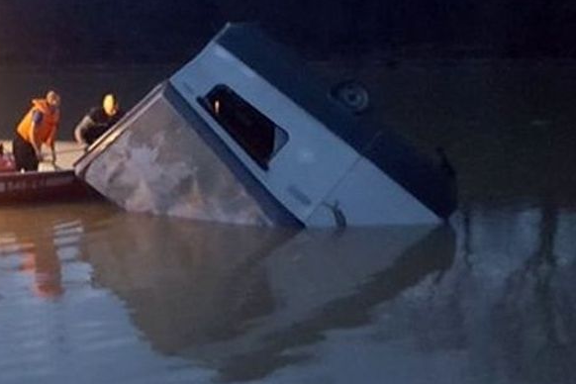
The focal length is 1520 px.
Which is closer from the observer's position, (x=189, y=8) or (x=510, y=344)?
(x=510, y=344)

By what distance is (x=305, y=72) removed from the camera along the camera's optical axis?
52.3ft

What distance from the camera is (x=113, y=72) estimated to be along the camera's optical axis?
46.9 meters

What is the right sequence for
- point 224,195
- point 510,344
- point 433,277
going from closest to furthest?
1. point 510,344
2. point 433,277
3. point 224,195

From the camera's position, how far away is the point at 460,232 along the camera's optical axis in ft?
49.8

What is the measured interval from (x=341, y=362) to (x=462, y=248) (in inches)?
174

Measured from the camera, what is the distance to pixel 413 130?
86.9 feet

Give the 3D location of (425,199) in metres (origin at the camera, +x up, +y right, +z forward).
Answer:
(-0.07, 1.37, 15.23)

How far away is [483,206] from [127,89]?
76.0 ft

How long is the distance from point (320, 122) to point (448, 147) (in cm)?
899

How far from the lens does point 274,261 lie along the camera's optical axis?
1367 cm

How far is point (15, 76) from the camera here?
151 ft

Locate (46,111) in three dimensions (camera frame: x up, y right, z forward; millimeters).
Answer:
(957, -2874, 17889)

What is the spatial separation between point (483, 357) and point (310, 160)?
5.25 meters

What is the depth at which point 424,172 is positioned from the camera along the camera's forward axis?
1543cm

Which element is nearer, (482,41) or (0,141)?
(0,141)

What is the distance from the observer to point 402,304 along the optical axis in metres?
11.9

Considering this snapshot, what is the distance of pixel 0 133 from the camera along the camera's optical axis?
26.9 metres

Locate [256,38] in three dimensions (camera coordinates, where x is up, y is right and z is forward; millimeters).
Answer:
(1648, -333, 16196)

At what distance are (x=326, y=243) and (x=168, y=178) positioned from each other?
8.14 feet

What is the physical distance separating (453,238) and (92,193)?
4.70 m

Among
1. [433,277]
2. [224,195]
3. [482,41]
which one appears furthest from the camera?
[482,41]

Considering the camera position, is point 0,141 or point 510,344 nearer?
point 510,344
